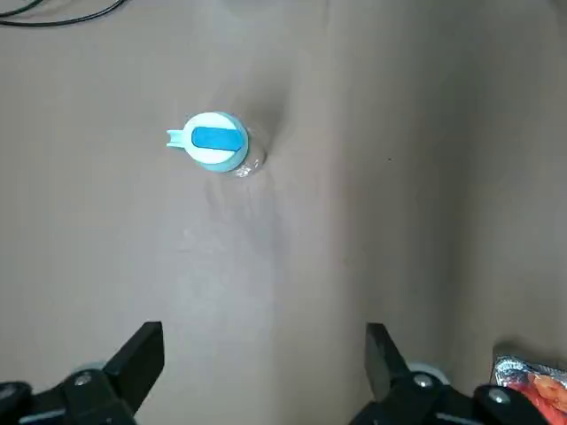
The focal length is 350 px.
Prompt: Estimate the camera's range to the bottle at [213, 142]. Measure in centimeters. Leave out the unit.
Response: 35.4

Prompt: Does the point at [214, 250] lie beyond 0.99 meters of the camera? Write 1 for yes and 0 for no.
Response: 0

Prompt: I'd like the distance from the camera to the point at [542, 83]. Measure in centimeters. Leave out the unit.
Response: 53.1

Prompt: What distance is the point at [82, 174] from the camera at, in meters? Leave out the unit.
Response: 0.558

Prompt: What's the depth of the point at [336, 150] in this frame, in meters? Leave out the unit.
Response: 0.548

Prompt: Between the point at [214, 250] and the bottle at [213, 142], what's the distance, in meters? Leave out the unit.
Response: 0.253

